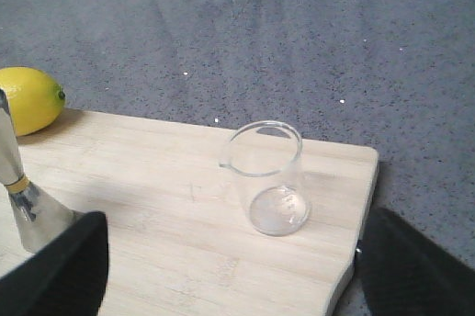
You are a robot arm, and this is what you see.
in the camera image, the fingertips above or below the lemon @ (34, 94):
below
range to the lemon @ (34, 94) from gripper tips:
35 centimeters
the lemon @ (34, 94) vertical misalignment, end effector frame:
down: 5 centimeters
